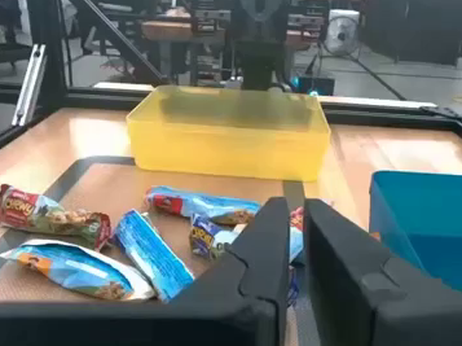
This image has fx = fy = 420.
- the yellow tray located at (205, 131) approach depth from the fingertips: 39.8 centimeters
- gripper lateral delta to the yellow tray: 7.1 centimeters to the left
